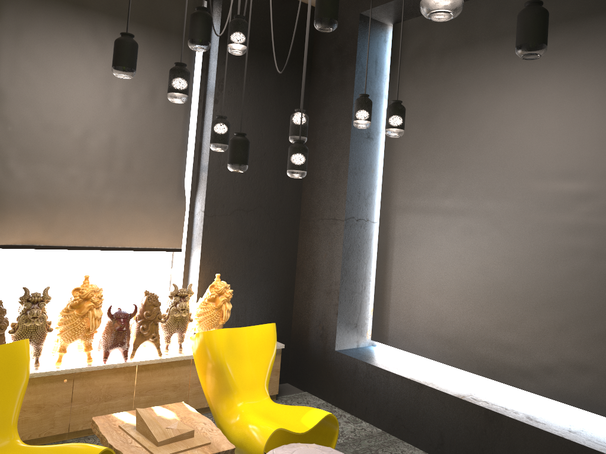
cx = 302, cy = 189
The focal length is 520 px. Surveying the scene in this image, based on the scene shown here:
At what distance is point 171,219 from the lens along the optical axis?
480 centimetres

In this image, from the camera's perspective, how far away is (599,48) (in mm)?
3649

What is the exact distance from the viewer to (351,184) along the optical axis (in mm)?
4962

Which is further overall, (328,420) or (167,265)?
(167,265)

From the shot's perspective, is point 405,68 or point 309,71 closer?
point 405,68

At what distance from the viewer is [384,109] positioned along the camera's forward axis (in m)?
5.23

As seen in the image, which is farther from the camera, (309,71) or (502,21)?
(309,71)

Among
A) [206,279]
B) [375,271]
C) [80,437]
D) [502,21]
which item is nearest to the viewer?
[80,437]

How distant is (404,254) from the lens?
486 cm

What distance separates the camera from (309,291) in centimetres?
523

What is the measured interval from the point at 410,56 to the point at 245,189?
6.67 ft

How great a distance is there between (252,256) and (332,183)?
1.05m

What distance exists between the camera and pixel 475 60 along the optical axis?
4.44 meters

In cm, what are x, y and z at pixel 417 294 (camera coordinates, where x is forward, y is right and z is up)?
(469, 103, -95)

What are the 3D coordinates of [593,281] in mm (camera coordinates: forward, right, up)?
(3537, 1965, -622)

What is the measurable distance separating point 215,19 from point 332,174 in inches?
72.7

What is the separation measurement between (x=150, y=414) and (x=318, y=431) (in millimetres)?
1147

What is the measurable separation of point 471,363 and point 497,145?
1.77 meters

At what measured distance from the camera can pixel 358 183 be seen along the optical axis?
5.01 m

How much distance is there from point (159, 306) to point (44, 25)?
7.87ft

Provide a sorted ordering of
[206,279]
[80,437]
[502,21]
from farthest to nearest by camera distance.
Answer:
[206,279], [502,21], [80,437]

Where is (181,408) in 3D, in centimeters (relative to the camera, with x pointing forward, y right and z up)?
(368, -85, -155)

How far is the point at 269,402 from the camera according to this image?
146 inches
